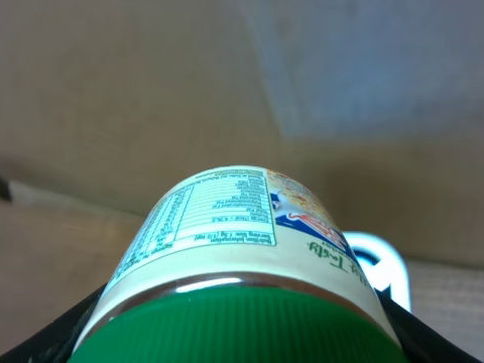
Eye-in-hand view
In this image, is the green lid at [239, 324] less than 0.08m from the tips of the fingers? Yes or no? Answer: yes
